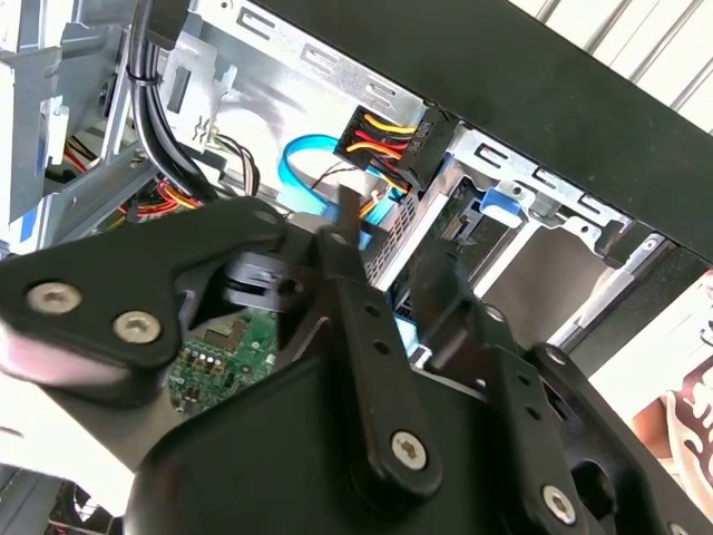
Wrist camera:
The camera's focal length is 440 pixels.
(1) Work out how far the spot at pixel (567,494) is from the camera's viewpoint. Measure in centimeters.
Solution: 7.0 centimeters.
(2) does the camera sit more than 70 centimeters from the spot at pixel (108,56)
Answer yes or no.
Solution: No.
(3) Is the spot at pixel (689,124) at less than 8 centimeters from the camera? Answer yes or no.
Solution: No.
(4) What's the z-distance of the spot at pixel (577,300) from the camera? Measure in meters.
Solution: 0.206 meters.
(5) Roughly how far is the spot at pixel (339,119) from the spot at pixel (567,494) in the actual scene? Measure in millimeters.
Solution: 290 millimeters.
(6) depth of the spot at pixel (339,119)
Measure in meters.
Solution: 0.319 meters.
